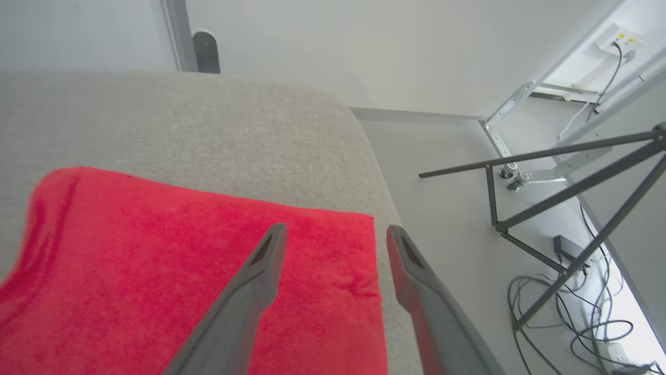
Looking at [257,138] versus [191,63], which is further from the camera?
[191,63]

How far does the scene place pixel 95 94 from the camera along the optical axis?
0.26 m

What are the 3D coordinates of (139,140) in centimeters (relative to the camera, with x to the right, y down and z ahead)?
(-18.3, -4.4, 24.0)

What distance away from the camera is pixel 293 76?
25.41 inches

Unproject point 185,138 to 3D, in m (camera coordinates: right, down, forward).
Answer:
(-0.148, -0.049, 0.257)

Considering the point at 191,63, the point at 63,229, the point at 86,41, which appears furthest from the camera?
the point at 191,63

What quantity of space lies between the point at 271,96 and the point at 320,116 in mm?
69

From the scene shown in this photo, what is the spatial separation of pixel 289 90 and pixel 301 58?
0.30 meters

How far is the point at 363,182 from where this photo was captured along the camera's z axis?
0.30 metres

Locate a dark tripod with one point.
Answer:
(498, 226)

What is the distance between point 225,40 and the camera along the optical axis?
0.52m

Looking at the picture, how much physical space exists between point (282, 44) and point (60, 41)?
0.38 meters

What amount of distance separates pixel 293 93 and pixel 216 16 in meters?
0.29

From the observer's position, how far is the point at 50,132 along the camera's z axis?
21.9 centimetres

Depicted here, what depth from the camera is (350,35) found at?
59.1 cm

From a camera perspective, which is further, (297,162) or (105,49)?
(105,49)

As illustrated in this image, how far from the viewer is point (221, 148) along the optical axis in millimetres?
264

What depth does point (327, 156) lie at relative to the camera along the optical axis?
30.7cm

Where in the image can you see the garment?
(155,250)
